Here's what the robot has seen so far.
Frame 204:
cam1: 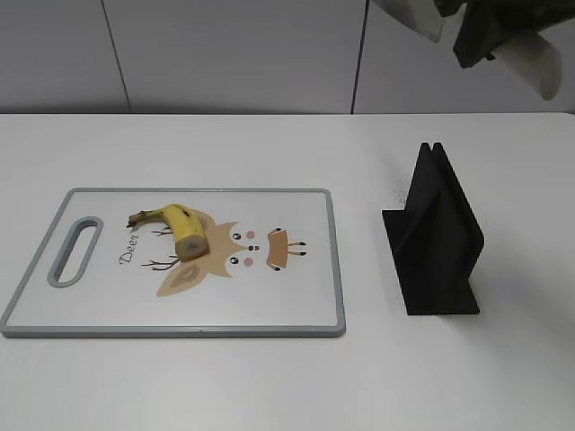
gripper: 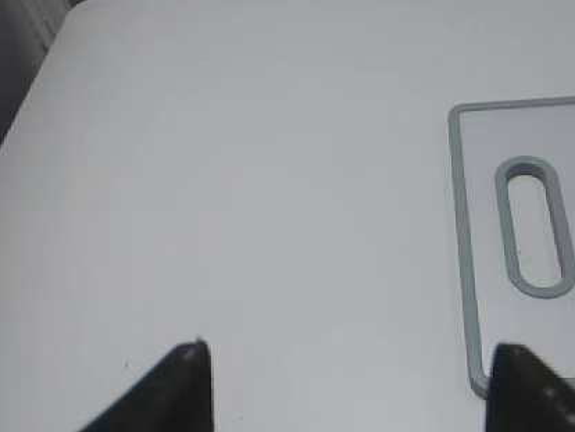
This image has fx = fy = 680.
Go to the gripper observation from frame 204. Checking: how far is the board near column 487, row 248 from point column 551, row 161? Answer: 0.088 metres
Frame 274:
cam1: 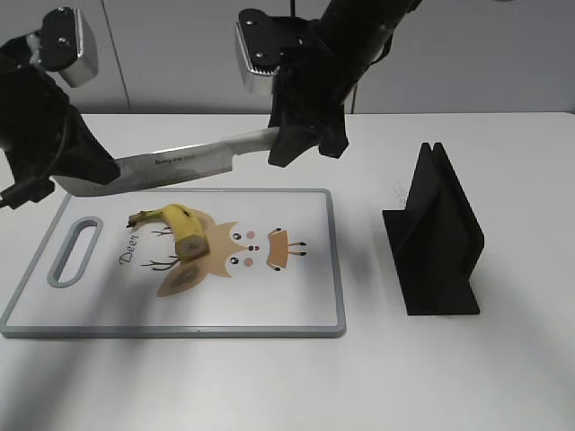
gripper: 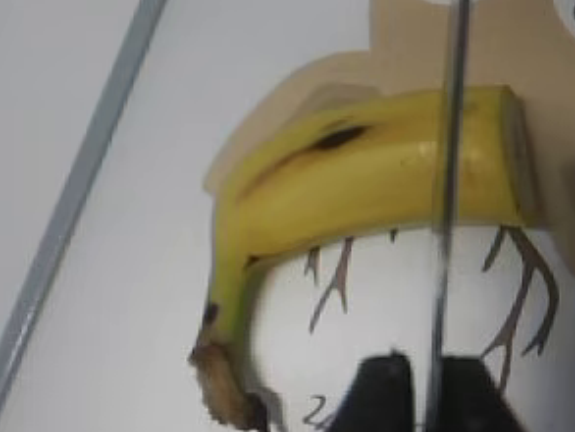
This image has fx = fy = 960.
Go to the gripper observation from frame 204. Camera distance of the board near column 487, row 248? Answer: 0.420 metres
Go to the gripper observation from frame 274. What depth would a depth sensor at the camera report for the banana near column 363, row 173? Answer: 0.238 metres
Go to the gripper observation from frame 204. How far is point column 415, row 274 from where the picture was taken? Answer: 0.421 metres
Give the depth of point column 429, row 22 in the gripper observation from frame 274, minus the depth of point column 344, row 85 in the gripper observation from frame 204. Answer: -0.279 metres
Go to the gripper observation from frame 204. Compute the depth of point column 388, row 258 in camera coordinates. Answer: 0.432 metres
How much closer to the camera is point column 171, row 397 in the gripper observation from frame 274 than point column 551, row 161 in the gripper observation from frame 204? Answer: 0.180 metres
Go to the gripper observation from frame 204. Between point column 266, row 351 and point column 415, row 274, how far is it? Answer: 0.104 metres
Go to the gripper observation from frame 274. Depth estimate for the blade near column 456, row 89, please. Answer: 0.256 metres
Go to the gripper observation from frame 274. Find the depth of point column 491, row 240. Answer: 0.257 metres
